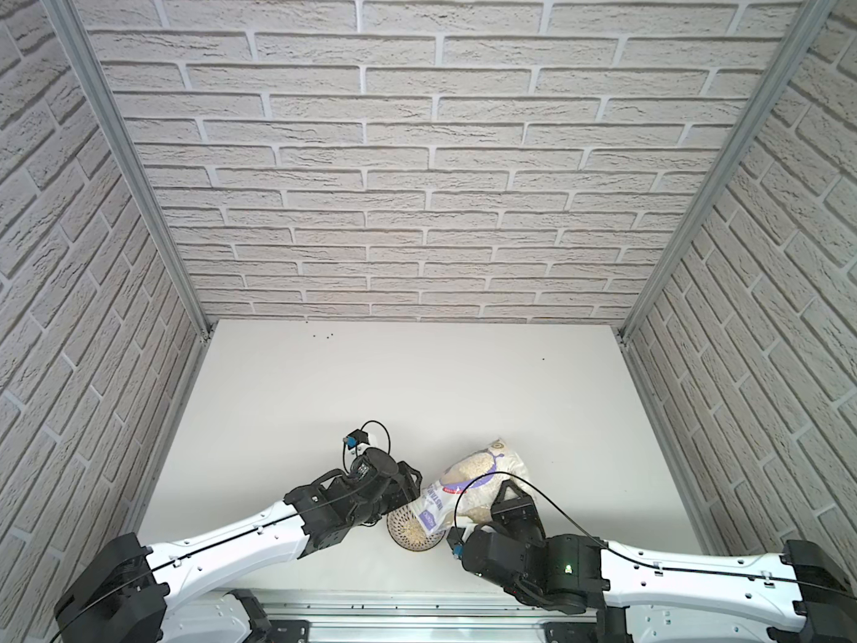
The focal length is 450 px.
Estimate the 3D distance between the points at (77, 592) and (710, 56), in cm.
119.5
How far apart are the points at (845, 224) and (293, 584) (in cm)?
106.0
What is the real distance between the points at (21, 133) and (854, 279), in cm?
122.4
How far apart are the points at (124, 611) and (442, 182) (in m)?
0.889
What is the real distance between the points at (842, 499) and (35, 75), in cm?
137.1
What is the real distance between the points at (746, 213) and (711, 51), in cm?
29.3
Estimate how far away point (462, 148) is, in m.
0.887
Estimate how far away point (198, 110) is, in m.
0.834
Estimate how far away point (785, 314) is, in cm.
76.4
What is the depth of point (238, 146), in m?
0.886
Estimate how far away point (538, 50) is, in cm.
76.0
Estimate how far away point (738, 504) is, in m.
0.867
